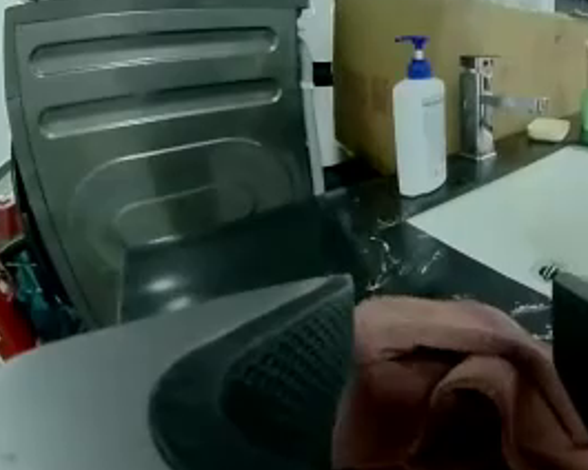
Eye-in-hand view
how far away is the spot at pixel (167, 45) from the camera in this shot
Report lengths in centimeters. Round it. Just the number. 53
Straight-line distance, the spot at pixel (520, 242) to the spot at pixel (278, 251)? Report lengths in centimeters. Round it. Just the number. 24
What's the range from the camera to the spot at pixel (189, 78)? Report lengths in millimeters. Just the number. 563
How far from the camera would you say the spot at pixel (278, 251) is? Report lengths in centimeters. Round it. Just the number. 35
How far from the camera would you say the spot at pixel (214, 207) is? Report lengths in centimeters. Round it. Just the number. 69
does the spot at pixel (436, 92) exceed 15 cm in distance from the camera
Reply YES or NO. YES.
